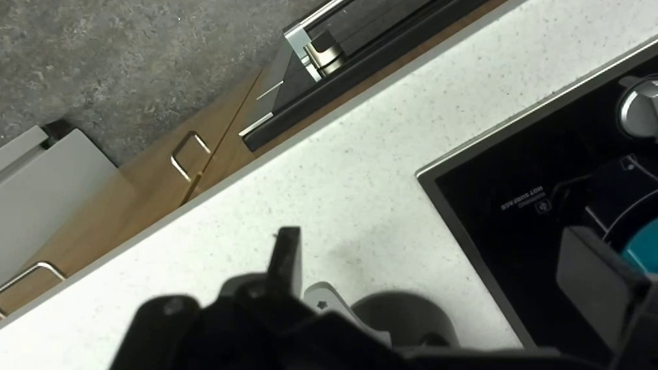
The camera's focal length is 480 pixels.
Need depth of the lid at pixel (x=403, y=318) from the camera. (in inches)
Depth: 15.1in.
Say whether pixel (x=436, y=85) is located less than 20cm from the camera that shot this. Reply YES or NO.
NO
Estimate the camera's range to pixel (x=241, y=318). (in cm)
11.0cm, roughly.
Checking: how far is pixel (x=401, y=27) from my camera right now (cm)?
Roughly 46.4cm.
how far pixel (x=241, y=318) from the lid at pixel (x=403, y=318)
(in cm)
Best guess: 29.5cm.
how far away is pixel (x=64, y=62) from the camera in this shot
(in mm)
The camera is 1274mm from pixel (x=64, y=62).
